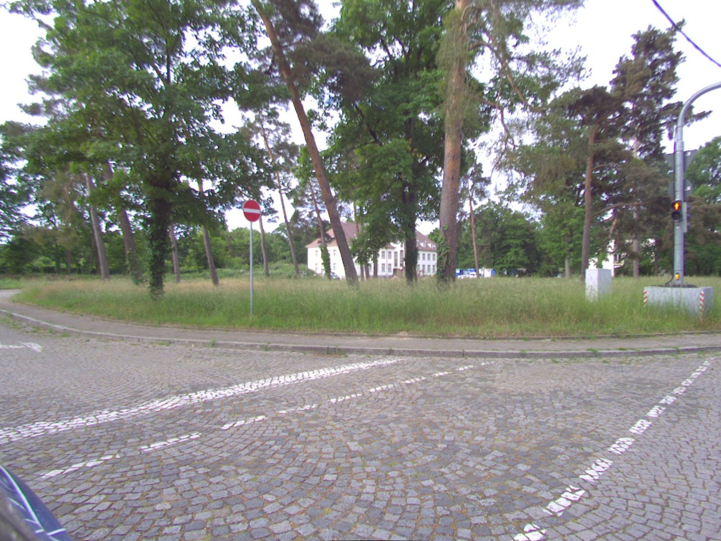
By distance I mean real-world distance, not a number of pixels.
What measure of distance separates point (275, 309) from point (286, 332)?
3.49 feet

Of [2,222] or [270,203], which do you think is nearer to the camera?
[270,203]

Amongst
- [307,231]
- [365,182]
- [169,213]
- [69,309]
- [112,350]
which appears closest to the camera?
[112,350]

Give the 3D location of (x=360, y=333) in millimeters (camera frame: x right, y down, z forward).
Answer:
(3, 1439, 10512)

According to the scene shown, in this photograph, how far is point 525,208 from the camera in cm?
1362

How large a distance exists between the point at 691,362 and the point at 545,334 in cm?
282

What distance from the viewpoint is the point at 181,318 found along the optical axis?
42.2ft

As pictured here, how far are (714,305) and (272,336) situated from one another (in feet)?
37.9

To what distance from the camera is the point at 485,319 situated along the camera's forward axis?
10785 millimetres

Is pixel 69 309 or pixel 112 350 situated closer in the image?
pixel 112 350

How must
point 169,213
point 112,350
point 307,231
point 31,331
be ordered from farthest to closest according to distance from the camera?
point 307,231, point 169,213, point 31,331, point 112,350

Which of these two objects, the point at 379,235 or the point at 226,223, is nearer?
the point at 226,223

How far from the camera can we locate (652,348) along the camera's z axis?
9042 mm

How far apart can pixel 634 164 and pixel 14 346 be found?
2742 centimetres

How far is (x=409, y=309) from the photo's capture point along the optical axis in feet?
35.8

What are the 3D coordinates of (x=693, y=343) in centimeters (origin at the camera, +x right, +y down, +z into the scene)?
(742, 157, 977)

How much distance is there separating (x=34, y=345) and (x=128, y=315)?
3.92m

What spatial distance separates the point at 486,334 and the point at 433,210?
1529 cm

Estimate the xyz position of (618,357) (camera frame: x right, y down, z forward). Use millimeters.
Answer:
(5106, 1664, 8708)

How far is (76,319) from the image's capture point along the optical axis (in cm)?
1520

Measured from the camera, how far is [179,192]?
15776mm

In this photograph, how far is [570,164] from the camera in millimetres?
12069

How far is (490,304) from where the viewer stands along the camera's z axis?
11.2 meters
